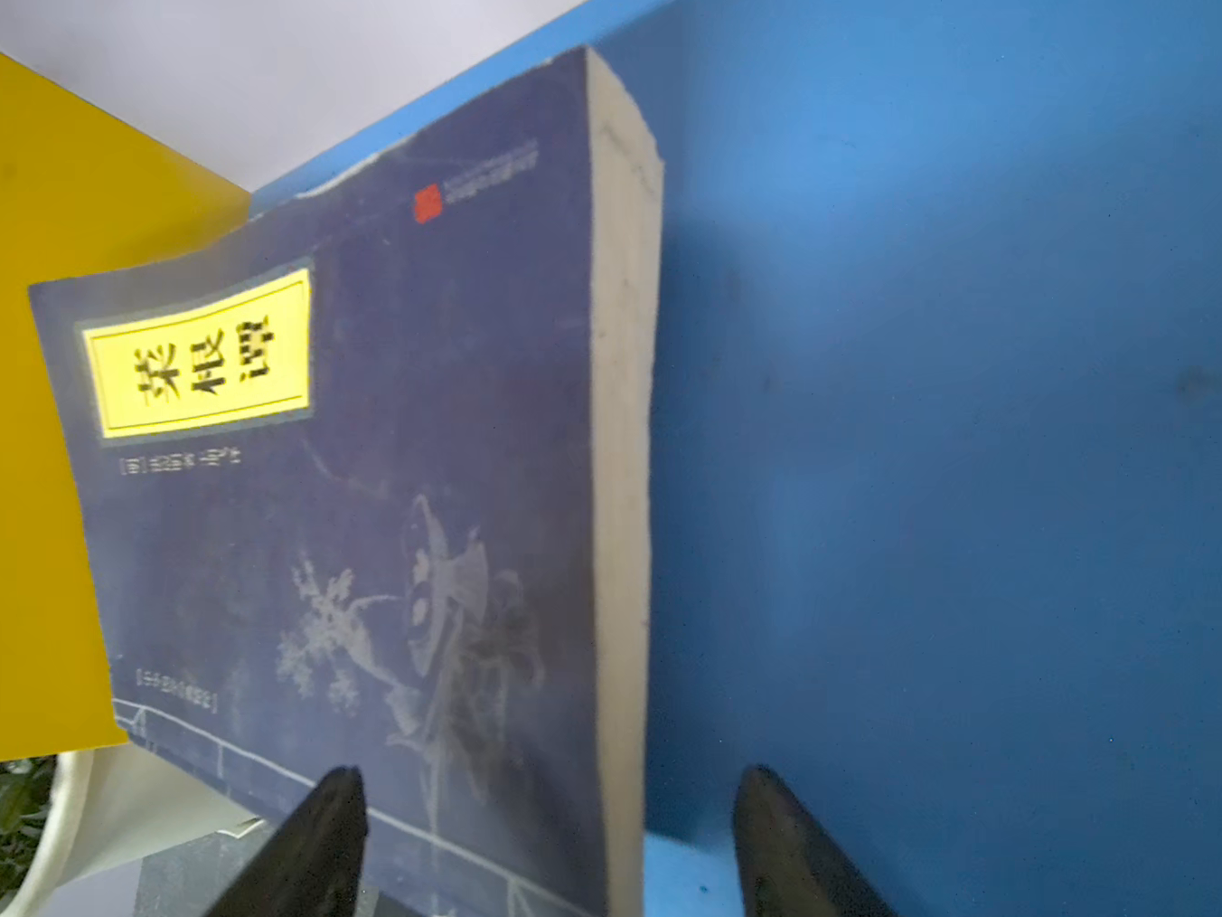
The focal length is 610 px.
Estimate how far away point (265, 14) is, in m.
0.387
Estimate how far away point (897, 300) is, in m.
0.100
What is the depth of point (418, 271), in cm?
10.9
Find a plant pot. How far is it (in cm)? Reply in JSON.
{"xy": [131, 807], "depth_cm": 29.6}
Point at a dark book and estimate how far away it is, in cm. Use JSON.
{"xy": [353, 400], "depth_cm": 12.2}
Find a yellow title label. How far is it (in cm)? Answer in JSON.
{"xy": [215, 363], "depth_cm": 15.1}
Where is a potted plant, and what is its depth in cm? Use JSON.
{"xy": [34, 822], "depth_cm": 27.6}
